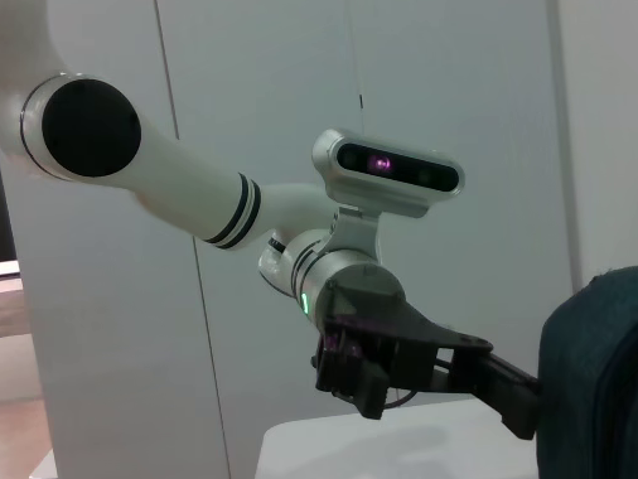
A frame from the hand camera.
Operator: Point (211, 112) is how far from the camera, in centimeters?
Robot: 147.5 centimeters.
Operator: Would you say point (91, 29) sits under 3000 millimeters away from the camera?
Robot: Yes.
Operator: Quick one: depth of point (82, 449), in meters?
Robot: 1.619 meters.
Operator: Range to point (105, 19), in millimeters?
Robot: 1474 millimeters.
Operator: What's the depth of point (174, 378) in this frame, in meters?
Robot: 1.575 meters.
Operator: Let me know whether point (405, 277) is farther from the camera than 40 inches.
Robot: Yes.
